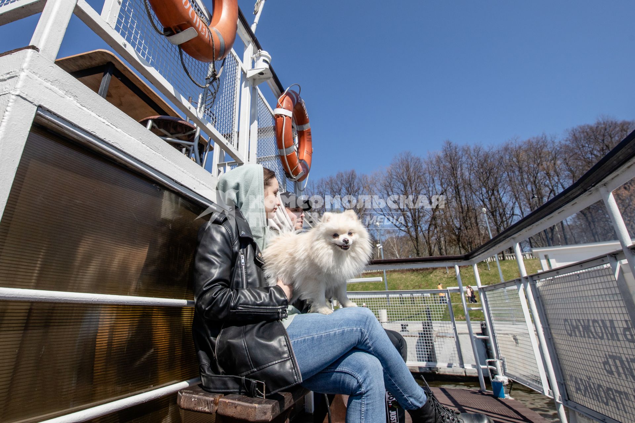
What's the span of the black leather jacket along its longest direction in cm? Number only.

54

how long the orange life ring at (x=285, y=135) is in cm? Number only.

66

